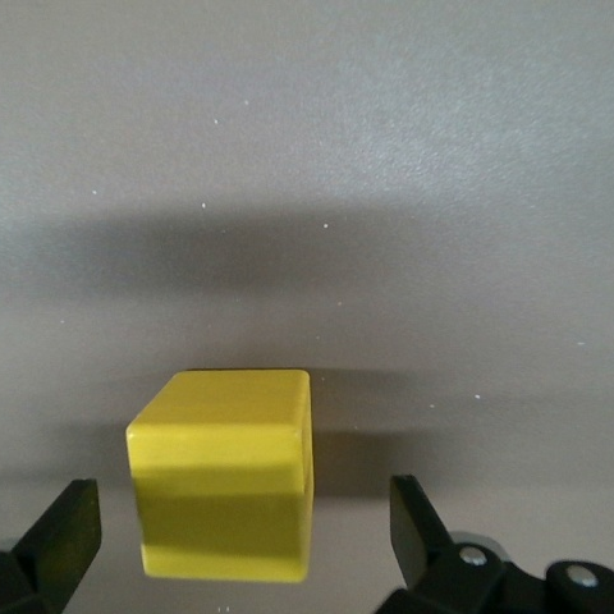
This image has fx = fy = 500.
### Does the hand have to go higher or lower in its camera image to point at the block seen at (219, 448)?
The answer is up.

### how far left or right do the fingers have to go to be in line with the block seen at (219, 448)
Roughly 6 millimetres to the left for the block seen at (219, 448).

